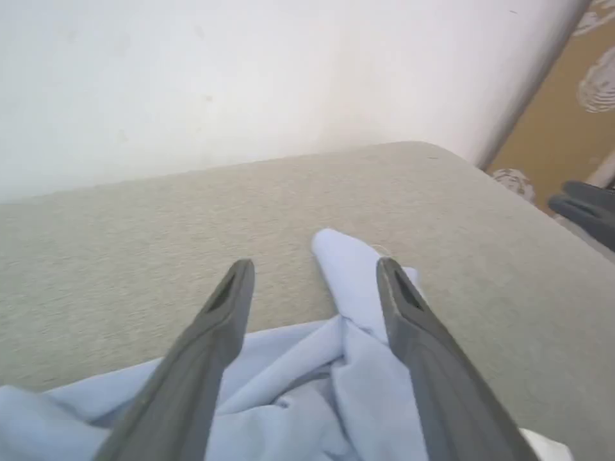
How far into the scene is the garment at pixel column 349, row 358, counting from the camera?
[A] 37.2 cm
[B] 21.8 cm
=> B
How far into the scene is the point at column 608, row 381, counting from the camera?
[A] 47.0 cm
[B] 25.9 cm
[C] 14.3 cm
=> B
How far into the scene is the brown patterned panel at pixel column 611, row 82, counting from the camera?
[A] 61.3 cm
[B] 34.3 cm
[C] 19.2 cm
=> A
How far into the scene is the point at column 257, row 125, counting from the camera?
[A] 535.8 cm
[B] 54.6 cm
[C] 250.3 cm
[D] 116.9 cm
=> B
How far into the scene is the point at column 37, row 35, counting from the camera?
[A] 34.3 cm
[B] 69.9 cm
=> A
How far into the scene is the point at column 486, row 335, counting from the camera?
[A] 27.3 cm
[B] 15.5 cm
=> A
